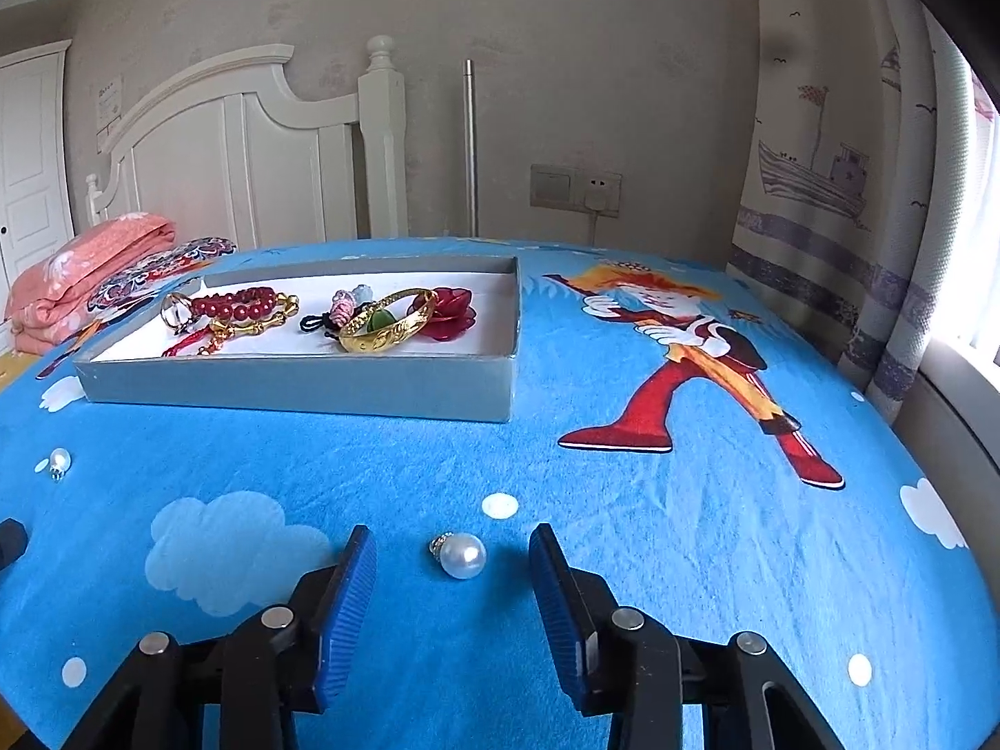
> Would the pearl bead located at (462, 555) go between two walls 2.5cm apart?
Yes
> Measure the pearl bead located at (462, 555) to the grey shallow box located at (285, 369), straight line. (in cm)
12.0cm
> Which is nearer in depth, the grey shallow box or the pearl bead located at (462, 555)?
The pearl bead
